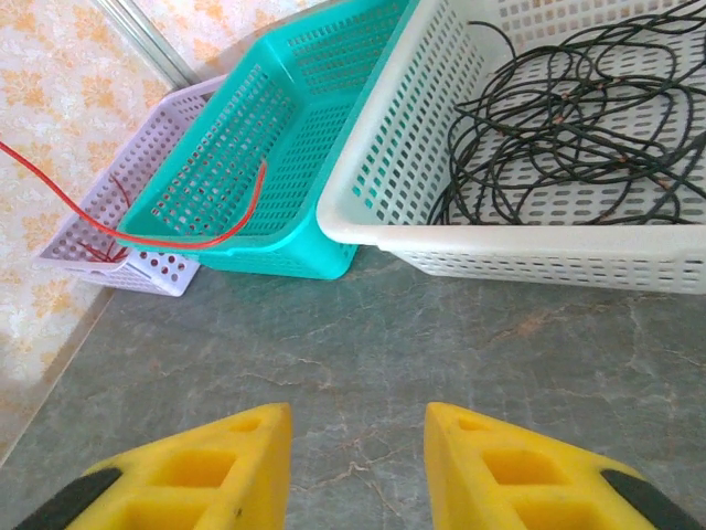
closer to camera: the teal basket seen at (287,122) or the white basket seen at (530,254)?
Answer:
The white basket is the nearer one.
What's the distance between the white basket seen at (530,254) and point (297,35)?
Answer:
About 47.4 centimetres.
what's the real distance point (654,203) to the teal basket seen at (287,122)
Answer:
Looks like 45.3 centimetres.
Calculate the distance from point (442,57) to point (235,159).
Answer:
Straight line: 27.5 centimetres.
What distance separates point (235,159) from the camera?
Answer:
Approximately 53.5 centimetres.
